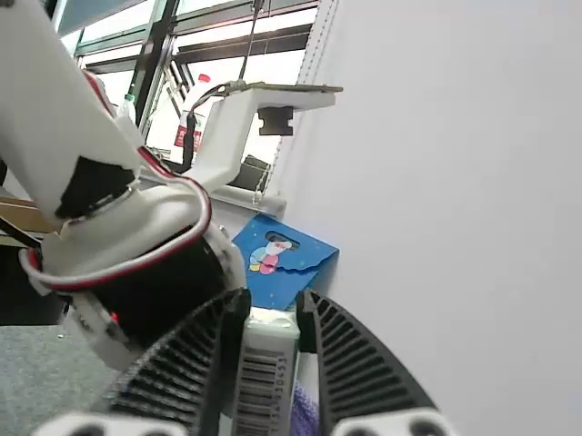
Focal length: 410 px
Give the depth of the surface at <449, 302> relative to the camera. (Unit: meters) 0.486 meters.
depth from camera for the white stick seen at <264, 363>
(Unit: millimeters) 113 millimeters.
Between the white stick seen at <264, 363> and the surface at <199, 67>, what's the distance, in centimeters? 143.5 centimeters.
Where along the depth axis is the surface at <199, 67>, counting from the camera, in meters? 1.395 meters.
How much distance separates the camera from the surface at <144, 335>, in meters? 0.119 meters.
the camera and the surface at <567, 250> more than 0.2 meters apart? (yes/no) Yes.
